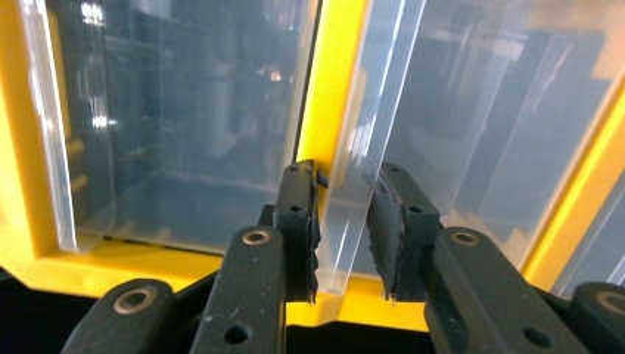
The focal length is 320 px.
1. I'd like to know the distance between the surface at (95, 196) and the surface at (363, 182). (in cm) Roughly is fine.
10
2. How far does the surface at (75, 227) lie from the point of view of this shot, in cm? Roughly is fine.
11
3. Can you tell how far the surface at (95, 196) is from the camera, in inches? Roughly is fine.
5
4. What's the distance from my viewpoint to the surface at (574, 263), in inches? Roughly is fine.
4
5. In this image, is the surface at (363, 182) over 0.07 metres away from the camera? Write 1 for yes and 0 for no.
1
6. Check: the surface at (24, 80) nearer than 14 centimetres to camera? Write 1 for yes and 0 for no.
1
